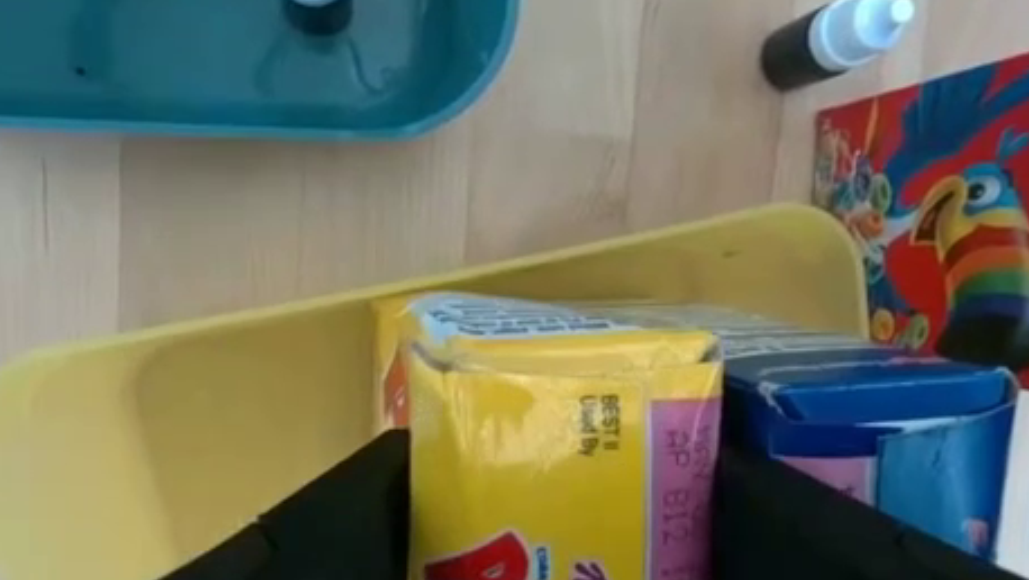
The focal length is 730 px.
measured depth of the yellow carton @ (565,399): 8.2 centimeters
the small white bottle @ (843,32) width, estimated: 1.8 centimeters
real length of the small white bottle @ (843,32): 4.5 centimeters
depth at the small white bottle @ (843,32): 18.5 centimeters
